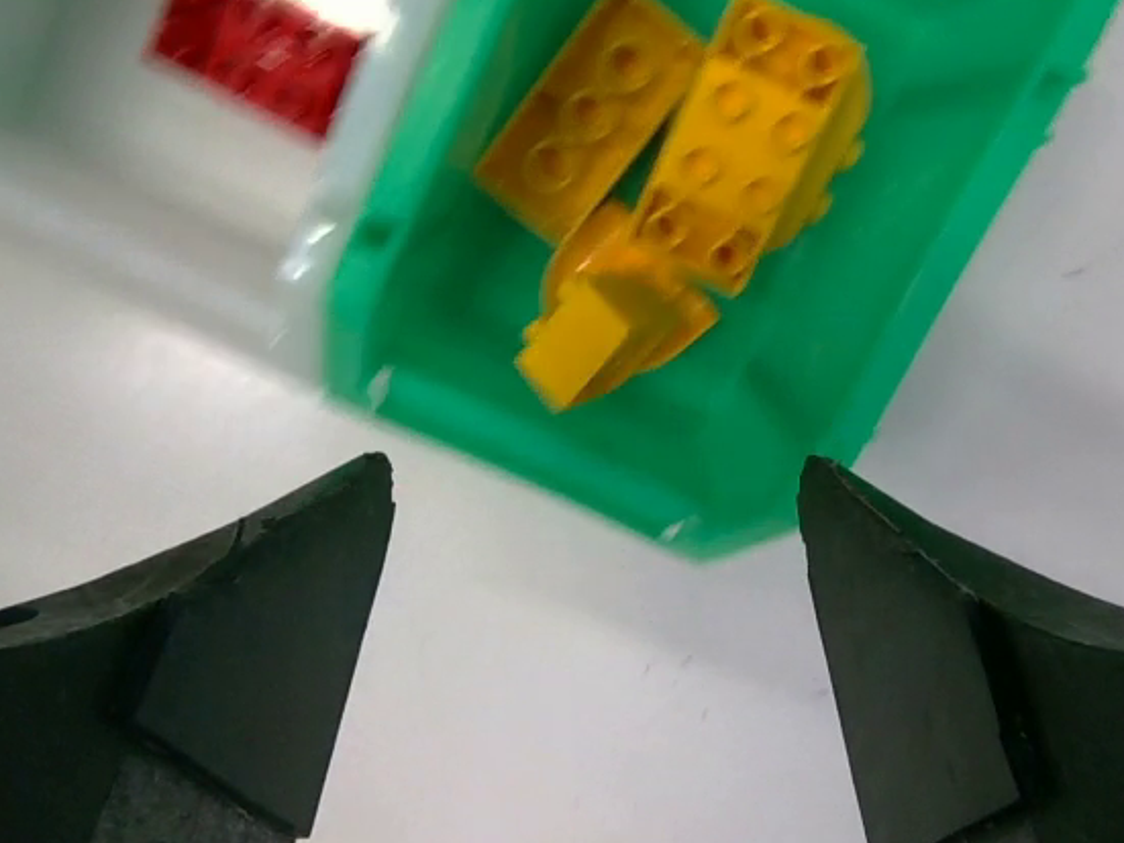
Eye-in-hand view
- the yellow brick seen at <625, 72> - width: 3.2 centimetres
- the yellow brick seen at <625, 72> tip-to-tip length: 6.5 centimetres
